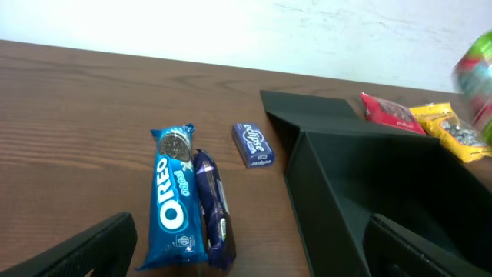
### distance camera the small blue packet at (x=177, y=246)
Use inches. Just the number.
8.3

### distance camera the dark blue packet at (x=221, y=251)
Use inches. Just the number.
8.6

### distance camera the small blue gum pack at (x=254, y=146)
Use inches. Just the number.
13.6

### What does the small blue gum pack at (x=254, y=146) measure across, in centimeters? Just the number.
4.0

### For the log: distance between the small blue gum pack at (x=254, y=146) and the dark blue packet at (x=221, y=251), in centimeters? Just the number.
15.7

